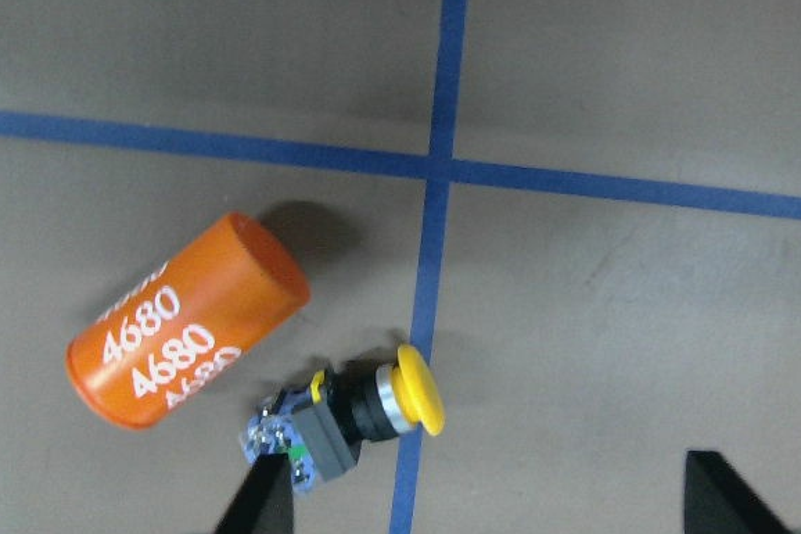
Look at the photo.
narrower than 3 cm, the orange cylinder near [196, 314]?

no

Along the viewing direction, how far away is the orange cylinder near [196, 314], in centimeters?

about 22.3 cm

